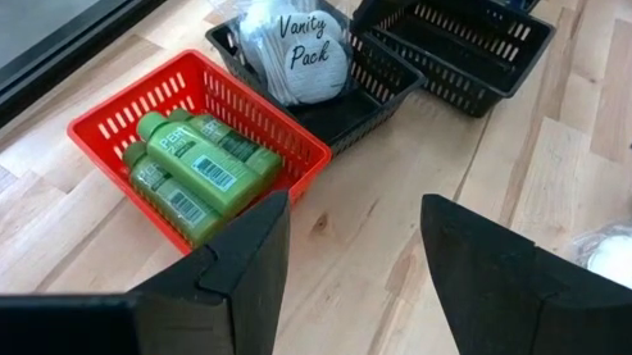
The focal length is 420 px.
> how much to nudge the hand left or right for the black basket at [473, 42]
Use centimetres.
Taken left-right from the claw, the black basket at [473, 42] is located 14.9 centimetres right.
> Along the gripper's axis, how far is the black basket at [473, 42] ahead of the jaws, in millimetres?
The black basket at [473, 42] lies ahead of the gripper tips, along the gripper axis, by 341 millimetres.
